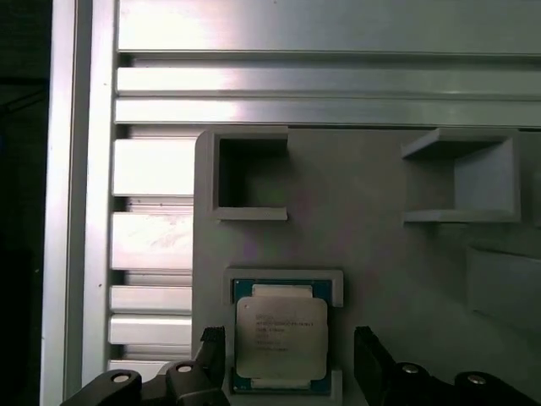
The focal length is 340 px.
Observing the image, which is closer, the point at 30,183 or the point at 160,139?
the point at 160,139

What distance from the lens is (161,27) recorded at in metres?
0.18

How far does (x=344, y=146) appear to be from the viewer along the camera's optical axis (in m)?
0.17

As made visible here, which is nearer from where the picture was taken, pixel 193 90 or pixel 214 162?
pixel 214 162

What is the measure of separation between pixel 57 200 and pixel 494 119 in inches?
9.51

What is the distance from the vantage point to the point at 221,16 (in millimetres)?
184

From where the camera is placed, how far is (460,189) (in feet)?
0.55

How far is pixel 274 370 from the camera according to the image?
0.512ft

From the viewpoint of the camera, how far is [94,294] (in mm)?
180

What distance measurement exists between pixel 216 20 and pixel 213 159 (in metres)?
0.10

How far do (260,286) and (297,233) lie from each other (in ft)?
0.11

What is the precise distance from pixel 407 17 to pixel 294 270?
0.15 meters

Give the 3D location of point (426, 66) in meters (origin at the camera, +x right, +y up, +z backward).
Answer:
(0.087, 0.077, -0.183)

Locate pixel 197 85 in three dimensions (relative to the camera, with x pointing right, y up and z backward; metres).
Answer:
(-0.039, 0.066, -0.184)

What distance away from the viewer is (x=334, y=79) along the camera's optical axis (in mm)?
183

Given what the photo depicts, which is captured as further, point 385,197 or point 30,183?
point 30,183

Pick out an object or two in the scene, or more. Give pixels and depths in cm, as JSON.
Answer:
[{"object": "cpu", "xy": [282, 337], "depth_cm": 15.5}]

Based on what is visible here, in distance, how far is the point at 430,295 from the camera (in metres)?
0.17
